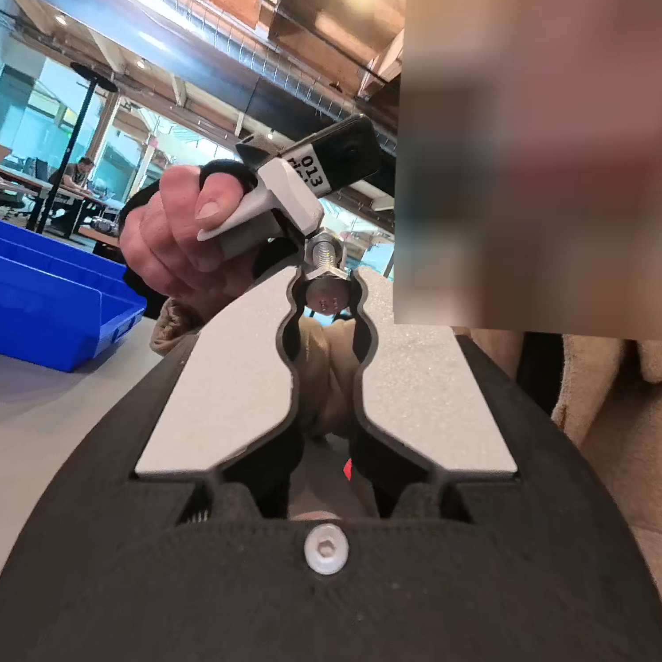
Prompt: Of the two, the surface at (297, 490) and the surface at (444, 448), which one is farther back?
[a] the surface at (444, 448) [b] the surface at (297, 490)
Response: [b]

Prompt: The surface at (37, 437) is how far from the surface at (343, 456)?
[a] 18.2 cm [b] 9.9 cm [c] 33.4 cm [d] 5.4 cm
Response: [c]

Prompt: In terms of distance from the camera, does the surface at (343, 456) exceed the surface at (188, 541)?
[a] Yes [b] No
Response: [a]

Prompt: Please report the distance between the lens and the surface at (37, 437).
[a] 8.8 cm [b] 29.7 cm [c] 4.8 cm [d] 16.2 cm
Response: [b]

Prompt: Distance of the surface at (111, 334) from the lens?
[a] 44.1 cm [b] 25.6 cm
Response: [a]

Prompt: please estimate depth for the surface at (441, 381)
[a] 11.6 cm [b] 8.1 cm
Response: [b]

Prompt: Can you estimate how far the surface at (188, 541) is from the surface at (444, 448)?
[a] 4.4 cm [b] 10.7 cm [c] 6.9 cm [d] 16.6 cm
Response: [a]

